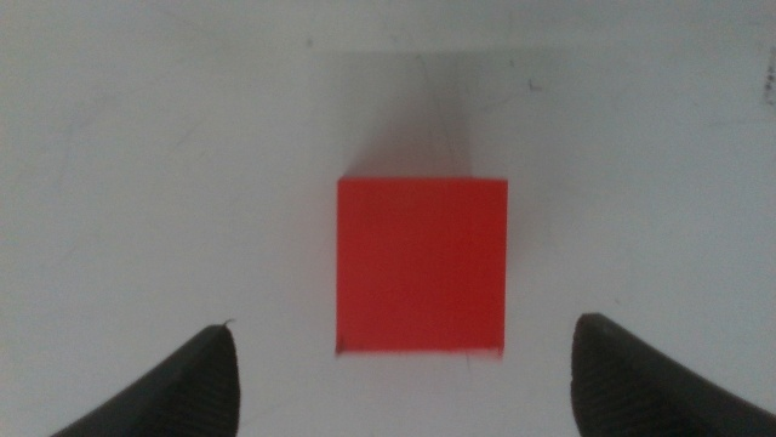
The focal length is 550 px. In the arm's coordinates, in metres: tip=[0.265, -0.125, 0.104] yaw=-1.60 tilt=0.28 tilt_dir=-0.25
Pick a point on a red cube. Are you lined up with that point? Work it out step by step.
Red cube: at (421, 267)
Where the gripper would land: (399, 311)
Error right in the image ≈ 0.007 m
Error up in the image ≈ 0.011 m
Image right, in the arm's axes = (cos(yaw), sin(yaw)) = (cos(-1.60), sin(-1.60)) = (-0.029, -1.000)
Image up, in the arm's axes = (-sin(yaw), cos(yaw)) = (1.000, -0.029)
Move = error right · image right + error up · image up = 0.007 · (-0.029, -1.000) + 0.011 · (1.000, -0.029) = (0.011, -0.007) m
New position = tip + move = (0.265, -0.125) + (0.011, -0.007) = (0.276, -0.132) m
Length of the move = √(0.011² + (-0.007)²) = 0.013 m
Lined up (within 0.02 m)? 0.013 < 0.02, so yes
